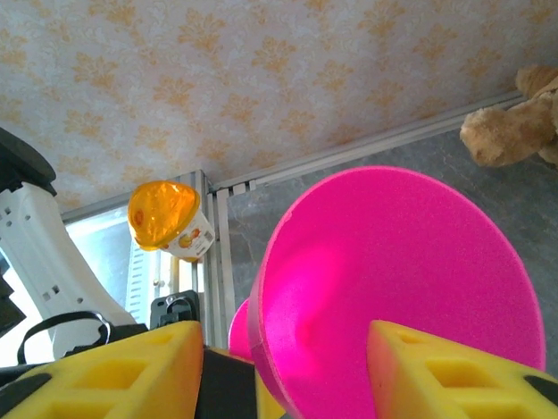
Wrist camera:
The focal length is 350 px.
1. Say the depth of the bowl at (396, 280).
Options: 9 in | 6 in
6 in
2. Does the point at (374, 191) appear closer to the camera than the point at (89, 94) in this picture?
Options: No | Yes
Yes
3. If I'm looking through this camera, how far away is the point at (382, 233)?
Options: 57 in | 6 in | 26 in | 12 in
6 in
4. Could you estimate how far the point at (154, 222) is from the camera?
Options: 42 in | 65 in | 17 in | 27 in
17 in
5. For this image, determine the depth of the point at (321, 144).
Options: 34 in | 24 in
24 in
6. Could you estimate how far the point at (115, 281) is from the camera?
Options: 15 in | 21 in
21 in
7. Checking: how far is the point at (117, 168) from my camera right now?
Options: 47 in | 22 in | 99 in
22 in
